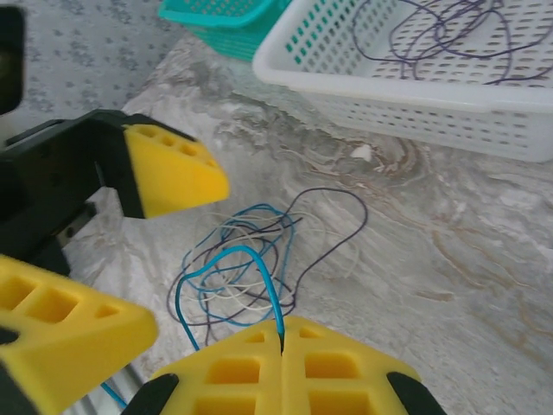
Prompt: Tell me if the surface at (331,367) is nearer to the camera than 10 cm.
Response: Yep.

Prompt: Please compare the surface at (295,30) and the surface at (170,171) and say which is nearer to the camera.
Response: The surface at (170,171).

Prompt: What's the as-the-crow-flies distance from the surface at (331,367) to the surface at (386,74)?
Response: About 34.2 cm.

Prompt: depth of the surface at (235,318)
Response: About 30.0 cm.

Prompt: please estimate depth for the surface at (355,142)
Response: About 33.5 cm.

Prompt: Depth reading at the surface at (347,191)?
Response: About 30.4 cm.

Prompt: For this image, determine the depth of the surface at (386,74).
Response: About 34.9 cm.

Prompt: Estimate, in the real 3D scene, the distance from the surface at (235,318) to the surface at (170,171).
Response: About 16.6 cm.

